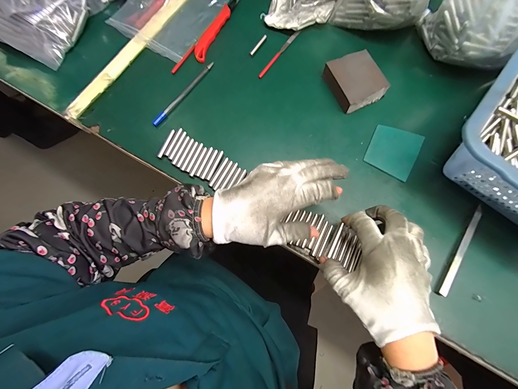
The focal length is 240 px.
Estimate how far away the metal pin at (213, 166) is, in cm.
33.5
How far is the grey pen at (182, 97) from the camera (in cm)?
37.2
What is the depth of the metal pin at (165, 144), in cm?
34.6
